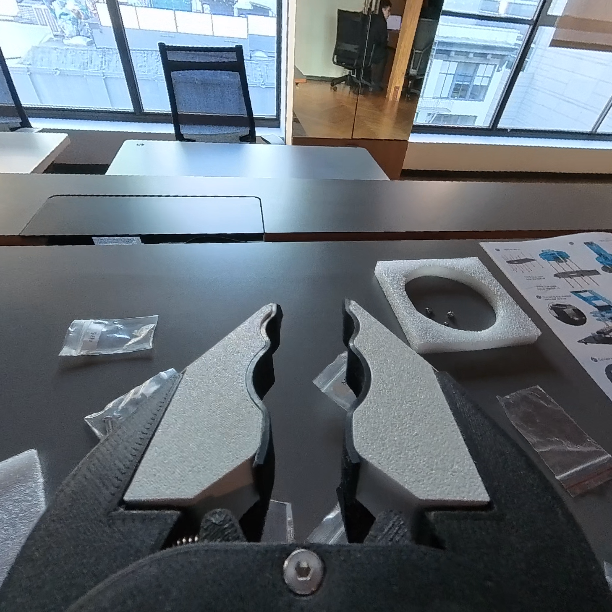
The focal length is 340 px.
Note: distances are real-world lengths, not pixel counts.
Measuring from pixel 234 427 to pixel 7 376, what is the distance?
0.251m

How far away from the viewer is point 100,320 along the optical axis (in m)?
0.283

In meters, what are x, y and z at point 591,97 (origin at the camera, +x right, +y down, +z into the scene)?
(2.856, -2.047, 3.510)

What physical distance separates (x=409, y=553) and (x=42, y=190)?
1.819 feet

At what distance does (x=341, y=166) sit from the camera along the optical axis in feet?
5.588

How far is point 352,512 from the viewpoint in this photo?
180mm

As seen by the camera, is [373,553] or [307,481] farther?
[307,481]

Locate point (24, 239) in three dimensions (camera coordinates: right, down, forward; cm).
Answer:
(-29.3, -6.7, 37.0)

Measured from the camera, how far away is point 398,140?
2837 mm

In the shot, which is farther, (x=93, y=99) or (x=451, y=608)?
(x=93, y=99)

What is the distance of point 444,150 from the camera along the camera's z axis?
331.1 centimetres

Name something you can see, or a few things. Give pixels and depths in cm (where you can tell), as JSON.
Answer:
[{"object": "dark table", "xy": [20, 370], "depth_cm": 24.2}, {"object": "empty clear bag", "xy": [556, 435]}]

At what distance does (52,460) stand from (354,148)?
1.986 meters

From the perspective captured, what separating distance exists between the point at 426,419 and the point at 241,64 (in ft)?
7.917

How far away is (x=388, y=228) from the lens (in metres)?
0.435

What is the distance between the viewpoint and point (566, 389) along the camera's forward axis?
0.852 ft

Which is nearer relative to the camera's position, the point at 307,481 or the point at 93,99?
the point at 307,481

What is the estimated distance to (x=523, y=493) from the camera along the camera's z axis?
6.0 centimetres
